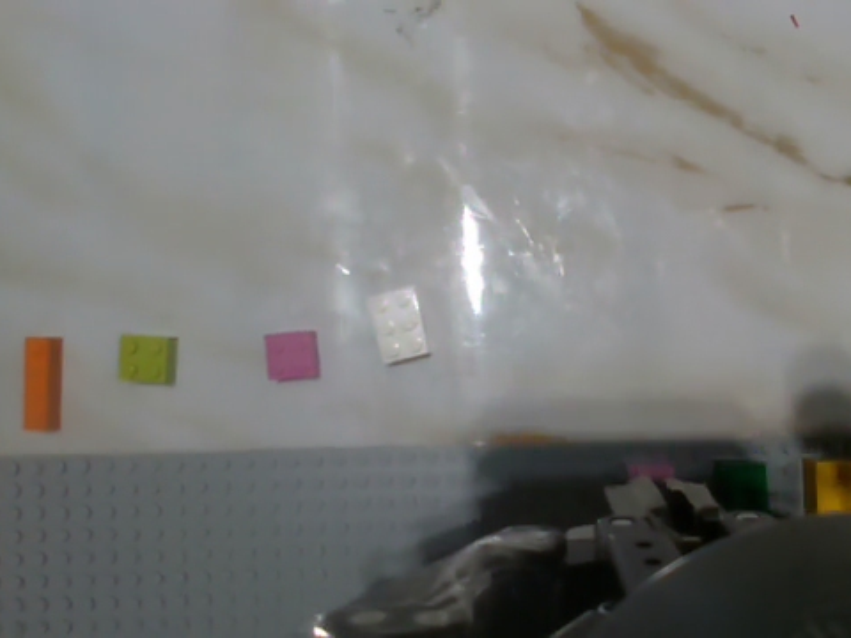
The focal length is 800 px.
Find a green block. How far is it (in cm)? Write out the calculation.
Location: (148, 353)
Opposite edges: (148, 337), (148, 383)
Size in pixels = 383 - 337 = 46 px
Real size ≈ 1.6 cm
Depth = focal length × real size / size in pixels = 800 × 1.6 / 46 = 27.8 cm
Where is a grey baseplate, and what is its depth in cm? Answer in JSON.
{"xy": [153, 546], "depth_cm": 28.1}
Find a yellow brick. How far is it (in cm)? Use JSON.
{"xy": [834, 484], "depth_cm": 28.5}
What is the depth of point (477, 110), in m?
0.29
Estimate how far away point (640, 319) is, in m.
0.29
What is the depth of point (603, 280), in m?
0.29
